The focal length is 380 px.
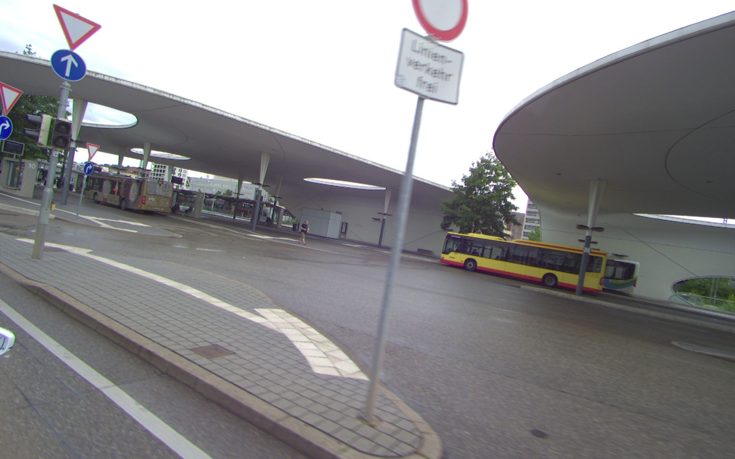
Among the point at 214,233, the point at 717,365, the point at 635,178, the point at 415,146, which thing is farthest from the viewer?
the point at 214,233

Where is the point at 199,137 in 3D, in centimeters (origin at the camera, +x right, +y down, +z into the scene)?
(-1430, -832, 3180)

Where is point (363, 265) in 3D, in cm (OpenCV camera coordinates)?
(-29, 125, 1917)

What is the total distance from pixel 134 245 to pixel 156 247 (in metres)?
0.65

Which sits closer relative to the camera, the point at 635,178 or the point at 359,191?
the point at 635,178

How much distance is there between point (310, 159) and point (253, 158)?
28.6 feet

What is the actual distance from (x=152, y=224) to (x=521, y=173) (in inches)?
943

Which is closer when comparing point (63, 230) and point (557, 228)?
point (63, 230)

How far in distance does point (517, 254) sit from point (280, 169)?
26.2 meters

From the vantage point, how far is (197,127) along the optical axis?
28.2 meters

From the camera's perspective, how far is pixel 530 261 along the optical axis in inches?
1182

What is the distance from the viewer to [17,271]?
6.54 metres

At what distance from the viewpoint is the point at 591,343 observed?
818 centimetres

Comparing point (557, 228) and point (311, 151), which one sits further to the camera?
point (557, 228)

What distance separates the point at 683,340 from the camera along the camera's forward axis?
11.5m

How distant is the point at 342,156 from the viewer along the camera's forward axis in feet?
103

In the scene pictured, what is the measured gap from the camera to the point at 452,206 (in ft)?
115

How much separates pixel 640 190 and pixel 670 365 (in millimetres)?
18961

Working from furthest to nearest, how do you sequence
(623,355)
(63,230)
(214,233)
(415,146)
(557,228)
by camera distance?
1. (557,228)
2. (214,233)
3. (63,230)
4. (623,355)
5. (415,146)

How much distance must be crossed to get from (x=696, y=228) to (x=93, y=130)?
60.9m

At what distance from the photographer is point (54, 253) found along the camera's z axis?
8.57 m

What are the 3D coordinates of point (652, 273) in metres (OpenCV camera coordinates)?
(27.50, 3.14, 36.70)

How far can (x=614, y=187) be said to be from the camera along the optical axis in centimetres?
2285
